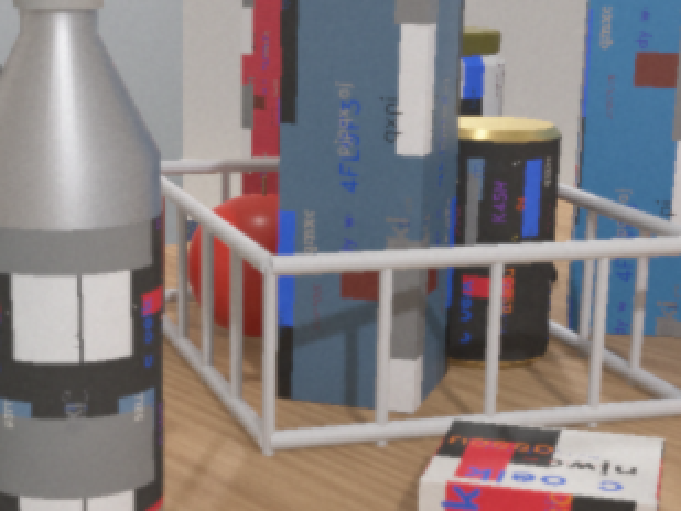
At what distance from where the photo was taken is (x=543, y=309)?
0.786 m

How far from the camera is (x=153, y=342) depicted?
0.524 meters

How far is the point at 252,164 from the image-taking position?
0.897m

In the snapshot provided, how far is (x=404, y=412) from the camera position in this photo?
2.318ft

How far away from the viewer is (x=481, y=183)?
0.759 m

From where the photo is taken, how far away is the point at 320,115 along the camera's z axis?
2.265 feet

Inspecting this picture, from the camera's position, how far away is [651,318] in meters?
0.853
